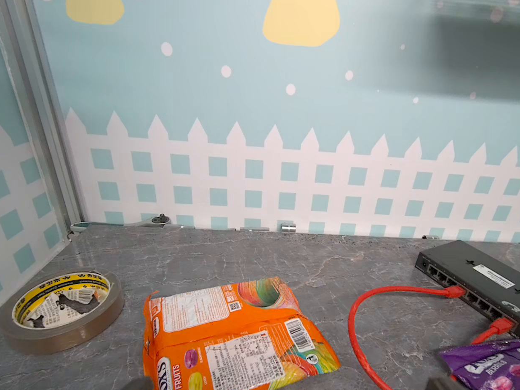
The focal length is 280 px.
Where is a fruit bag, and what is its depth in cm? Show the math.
Location: (231, 341)
Edges: (144, 371), (300, 311)
Size in the image = sqrt((300 - 144)**2 + (371 - 311)**2) = 167 px
True size ~ 15.4 cm
Distance from the camera = focal length * true size / size in the image = 280 * 15.4 / 167 = 25.8 cm
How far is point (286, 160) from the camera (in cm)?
47.6
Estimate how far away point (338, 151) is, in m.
0.475
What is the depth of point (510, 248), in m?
0.511
